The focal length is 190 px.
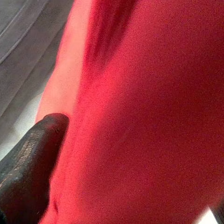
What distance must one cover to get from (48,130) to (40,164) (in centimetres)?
1.5

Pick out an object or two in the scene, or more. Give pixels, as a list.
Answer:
- red pillow [159,112]

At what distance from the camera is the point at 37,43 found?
18.95 inches

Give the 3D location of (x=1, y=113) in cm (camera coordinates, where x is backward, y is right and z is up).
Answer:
(-48.3, -28.2, -0.3)

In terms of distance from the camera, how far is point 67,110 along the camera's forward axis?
96 mm

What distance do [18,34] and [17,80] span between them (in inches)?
4.53

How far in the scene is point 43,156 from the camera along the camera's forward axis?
63 mm

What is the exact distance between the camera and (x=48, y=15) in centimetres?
47.1

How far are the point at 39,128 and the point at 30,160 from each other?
0.02 metres

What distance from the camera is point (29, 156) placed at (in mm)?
63

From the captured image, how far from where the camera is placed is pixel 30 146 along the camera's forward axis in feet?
0.22

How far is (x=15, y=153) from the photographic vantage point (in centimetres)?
6.4

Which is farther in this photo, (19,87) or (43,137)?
(19,87)

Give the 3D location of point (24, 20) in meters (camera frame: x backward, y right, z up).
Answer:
(-0.417, -0.192, 0.201)

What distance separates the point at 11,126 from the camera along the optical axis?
2.072ft

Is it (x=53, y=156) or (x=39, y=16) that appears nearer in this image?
(x=53, y=156)

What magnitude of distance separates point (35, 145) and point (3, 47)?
1.369ft
